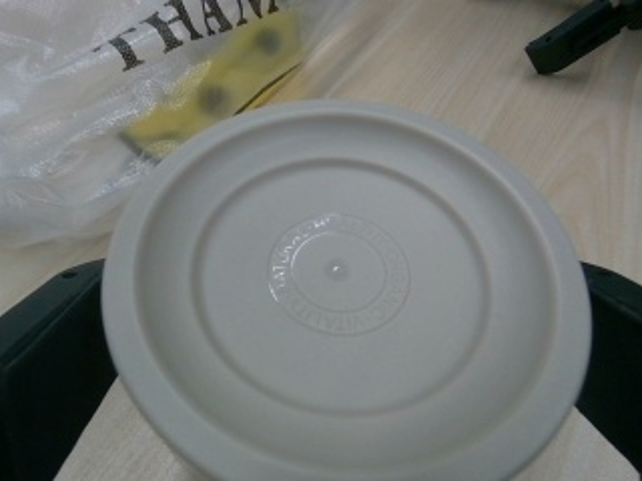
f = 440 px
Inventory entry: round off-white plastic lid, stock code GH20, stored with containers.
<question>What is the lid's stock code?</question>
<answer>The lid's stock code is GH20.</answer>
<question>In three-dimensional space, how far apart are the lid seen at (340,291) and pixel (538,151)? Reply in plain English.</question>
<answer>Somewhere around 18.6 cm.</answer>
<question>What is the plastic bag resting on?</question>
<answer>A light wood-grain surface</answer>
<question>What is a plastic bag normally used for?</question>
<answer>Carrying or holding items</answer>
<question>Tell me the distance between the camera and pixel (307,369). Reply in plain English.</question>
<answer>Roughly 6.8 cm.</answer>
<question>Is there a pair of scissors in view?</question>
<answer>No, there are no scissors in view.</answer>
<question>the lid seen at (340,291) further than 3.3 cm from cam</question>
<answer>Yes</answer>
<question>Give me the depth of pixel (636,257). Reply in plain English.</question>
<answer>Estimated at 18.6 cm.</answer>
